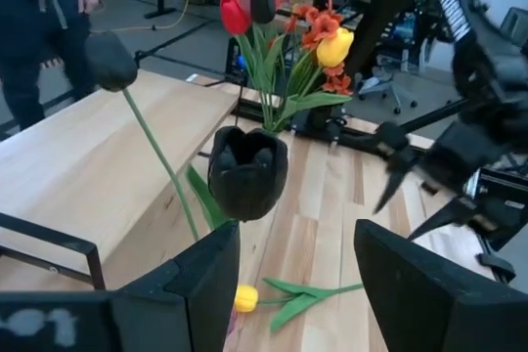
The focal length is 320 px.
Prompt: The dark tulip at (110, 59) — real length, in metres?
Response: 0.049 m

Prompt: Determine whether the dark tulip at (110, 59) is wider than 0.01 m. Write 1 for yes and 0 for no.
Response: 1

Prompt: What's the camera's distance to the dark tulip at (110, 59), in metres?
Response: 0.252 m

